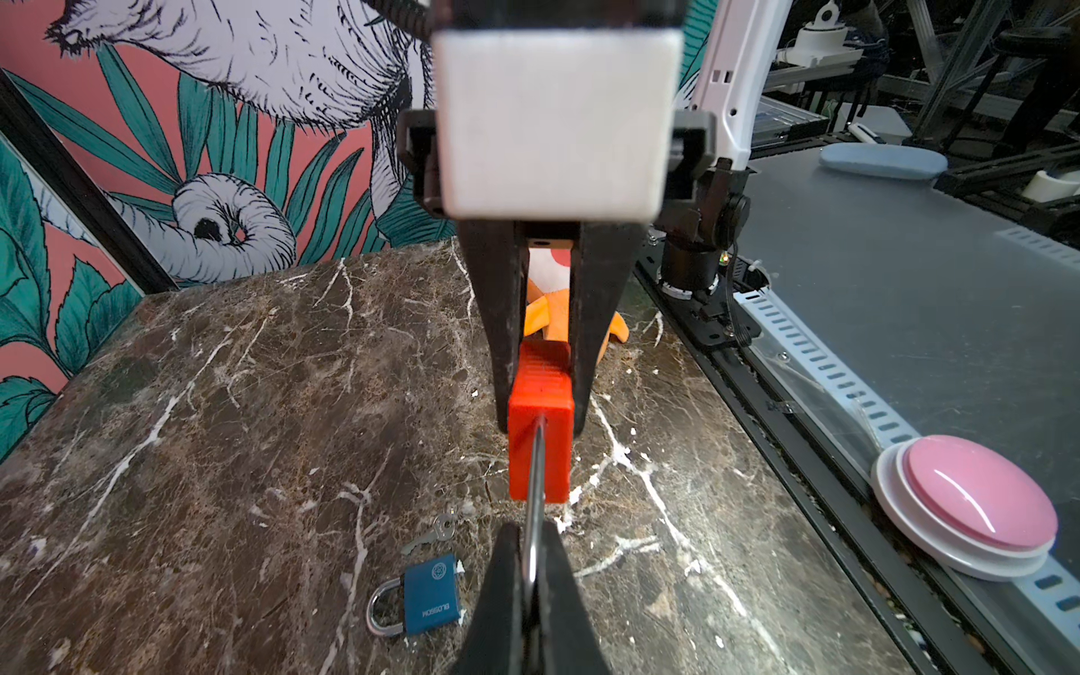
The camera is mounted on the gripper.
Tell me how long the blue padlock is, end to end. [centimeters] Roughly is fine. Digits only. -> 6
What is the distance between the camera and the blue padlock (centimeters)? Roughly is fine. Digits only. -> 26
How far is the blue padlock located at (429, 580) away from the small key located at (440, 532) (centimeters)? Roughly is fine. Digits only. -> 4
